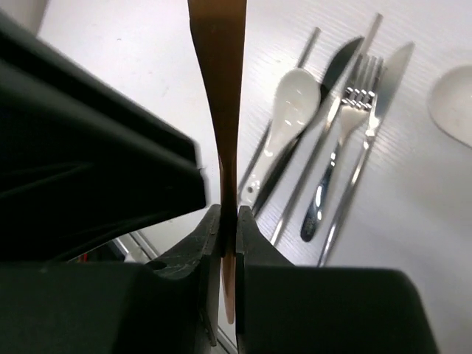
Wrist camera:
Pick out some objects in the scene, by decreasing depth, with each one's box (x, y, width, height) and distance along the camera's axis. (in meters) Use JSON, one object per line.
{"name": "white plastic spoon", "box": [240, 69, 80, 137], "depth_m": 0.249}
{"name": "silver table knife", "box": [238, 32, 125, 185], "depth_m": 0.247}
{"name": "metal fork", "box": [300, 55, 83, 187], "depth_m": 0.242}
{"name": "silver table knife", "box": [317, 43, 97, 223], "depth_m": 0.227}
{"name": "white plate", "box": [428, 66, 44, 82], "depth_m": 0.197}

